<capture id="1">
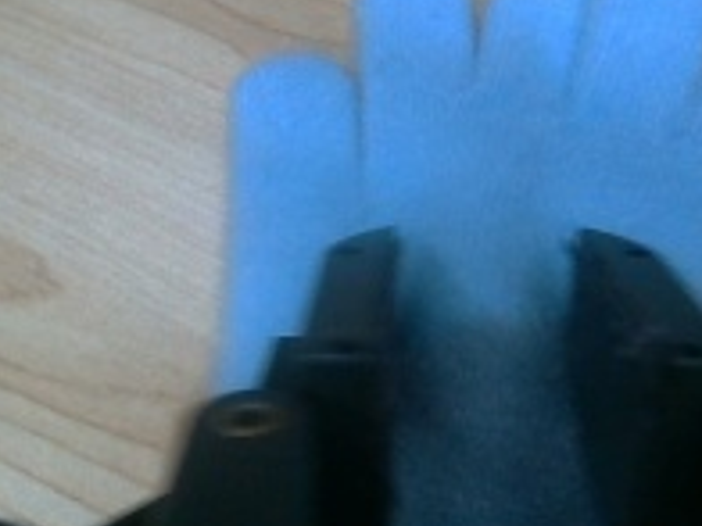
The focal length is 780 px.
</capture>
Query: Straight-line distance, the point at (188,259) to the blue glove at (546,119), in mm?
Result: 57 millimeters
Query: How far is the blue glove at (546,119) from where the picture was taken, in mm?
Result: 108 millimeters
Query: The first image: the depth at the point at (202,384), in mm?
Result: 110 millimeters
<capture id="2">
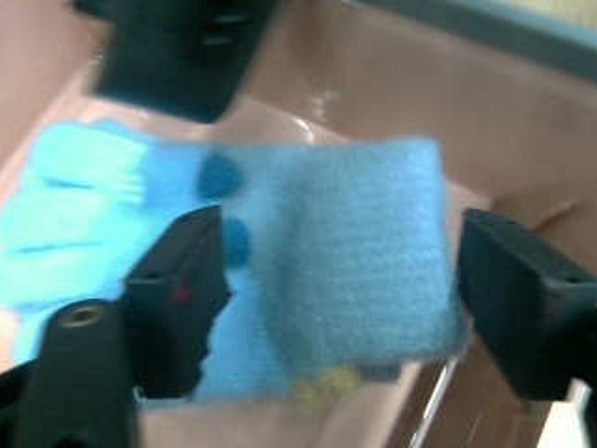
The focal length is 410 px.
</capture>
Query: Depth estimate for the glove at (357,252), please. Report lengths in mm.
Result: 86 millimeters
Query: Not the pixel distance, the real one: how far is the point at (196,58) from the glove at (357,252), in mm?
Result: 71 millimeters
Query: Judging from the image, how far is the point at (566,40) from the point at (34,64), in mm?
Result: 225 millimeters
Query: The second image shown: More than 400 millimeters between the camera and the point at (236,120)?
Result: Nope
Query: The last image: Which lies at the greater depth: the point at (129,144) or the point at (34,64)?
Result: The point at (34,64)
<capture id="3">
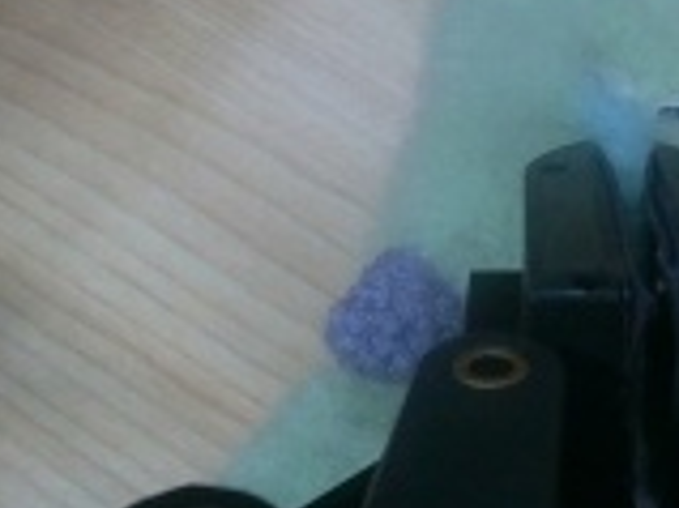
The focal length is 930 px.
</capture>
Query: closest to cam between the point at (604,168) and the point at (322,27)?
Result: The point at (604,168)
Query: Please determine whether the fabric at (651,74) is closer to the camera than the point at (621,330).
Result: Nope
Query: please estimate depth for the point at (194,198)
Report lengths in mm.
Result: 205 millimeters
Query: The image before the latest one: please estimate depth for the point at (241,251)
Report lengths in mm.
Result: 96 millimeters
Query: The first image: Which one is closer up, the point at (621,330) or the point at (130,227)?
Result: The point at (621,330)
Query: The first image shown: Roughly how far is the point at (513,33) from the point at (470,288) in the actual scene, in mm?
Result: 44 millimeters
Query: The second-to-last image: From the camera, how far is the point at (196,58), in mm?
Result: 112 millimeters
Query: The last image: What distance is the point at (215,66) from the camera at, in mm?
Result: 215 millimeters
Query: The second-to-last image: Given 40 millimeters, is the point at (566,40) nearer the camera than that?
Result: Nope
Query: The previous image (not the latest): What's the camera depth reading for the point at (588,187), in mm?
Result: 126 millimeters
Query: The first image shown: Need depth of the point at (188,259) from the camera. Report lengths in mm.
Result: 121 millimeters
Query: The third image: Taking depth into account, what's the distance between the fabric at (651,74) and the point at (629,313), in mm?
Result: 121 millimeters
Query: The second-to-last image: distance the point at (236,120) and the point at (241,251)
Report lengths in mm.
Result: 119 millimeters
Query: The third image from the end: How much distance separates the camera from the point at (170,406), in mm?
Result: 112 millimeters
